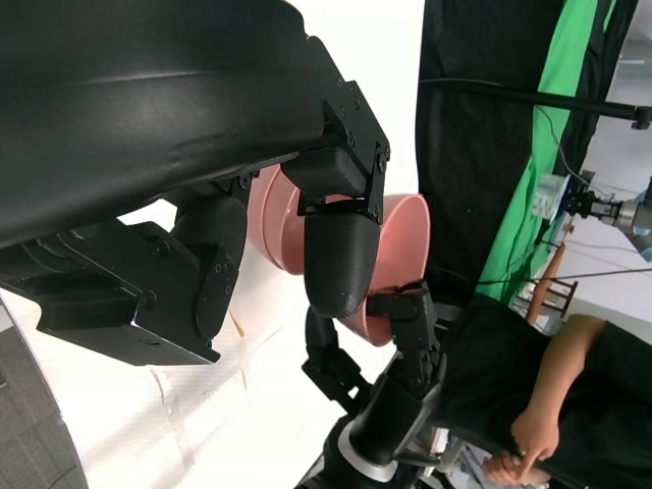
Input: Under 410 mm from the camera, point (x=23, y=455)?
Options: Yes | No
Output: No
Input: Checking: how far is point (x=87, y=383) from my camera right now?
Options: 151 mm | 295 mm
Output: 295 mm
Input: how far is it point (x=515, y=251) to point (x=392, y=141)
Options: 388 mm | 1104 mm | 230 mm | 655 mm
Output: 655 mm
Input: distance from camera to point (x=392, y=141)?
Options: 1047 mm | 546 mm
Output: 546 mm
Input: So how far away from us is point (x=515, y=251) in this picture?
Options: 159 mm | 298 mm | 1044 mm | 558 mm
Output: 1044 mm
